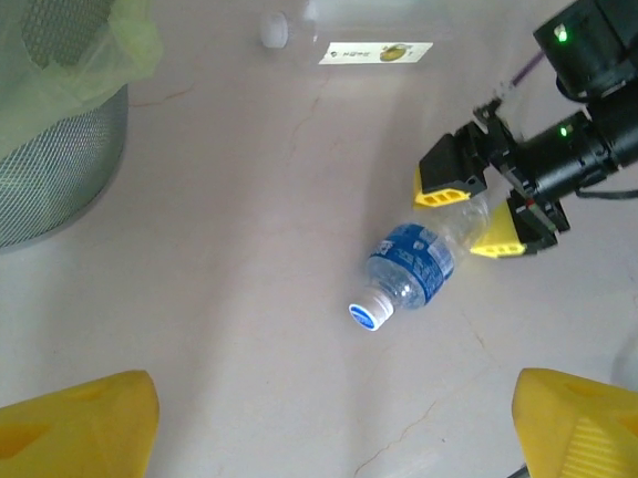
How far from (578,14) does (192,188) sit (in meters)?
0.315

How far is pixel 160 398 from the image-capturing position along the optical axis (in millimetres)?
318

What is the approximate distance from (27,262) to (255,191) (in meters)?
0.180

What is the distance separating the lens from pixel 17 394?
29.2 centimetres

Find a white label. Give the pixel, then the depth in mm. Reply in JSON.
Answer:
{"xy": [360, 53], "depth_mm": 435}

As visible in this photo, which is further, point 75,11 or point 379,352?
point 379,352

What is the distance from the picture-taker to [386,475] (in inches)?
14.04

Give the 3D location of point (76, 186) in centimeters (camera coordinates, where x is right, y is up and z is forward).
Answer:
(-16.0, 3.5, 28.9)

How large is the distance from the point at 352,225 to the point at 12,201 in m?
0.263

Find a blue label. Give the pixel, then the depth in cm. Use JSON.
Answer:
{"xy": [420, 259], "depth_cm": 35.2}

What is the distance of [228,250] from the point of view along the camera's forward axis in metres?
0.366

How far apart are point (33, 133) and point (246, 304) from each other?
21.2 centimetres

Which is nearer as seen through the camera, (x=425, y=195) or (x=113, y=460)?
(x=113, y=460)

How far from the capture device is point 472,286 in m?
0.437

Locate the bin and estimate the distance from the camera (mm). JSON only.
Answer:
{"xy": [40, 154], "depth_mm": 218}

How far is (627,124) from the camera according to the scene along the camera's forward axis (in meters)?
0.298

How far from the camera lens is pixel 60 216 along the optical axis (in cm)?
30.6

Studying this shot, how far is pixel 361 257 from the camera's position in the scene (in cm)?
40.5

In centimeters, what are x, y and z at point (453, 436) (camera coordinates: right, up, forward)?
(11.9, -17.5, 38.5)

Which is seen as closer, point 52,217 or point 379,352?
point 52,217
